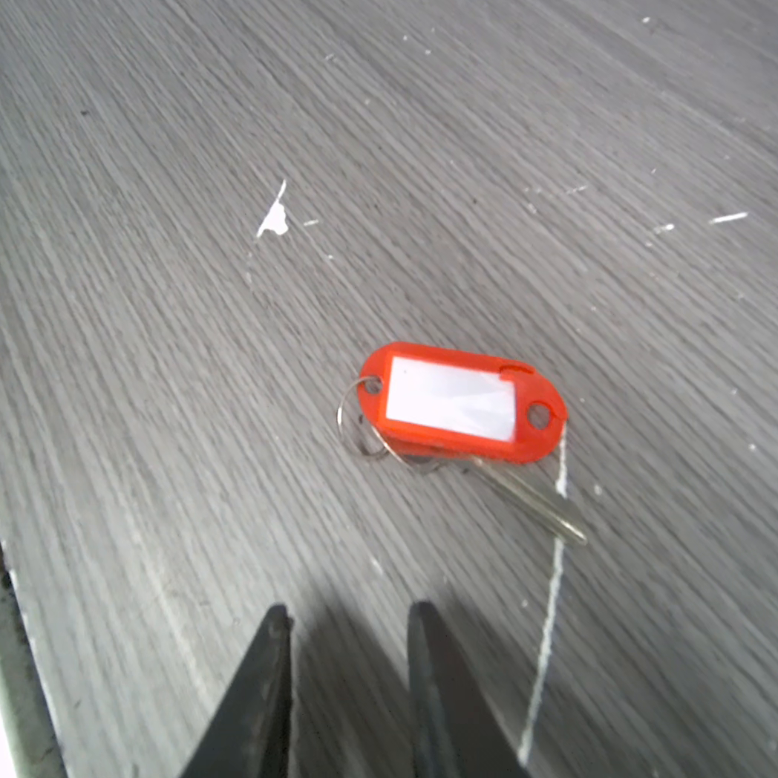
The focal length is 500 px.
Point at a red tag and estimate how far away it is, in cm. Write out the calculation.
Position in the image: (446, 404)
Edges: (357, 392), (565, 420)
Size in pixels = sqrt((565 - 357)^2 + (420 - 392)^2) = 210 px
Physical size ≈ 4.9 cm
Distance = focal length * physical size / size in pixels = 500 * 4.9 / 210 = 11.7 cm
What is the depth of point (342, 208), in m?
0.152
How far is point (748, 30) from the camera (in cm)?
16.8
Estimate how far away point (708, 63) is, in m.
0.163
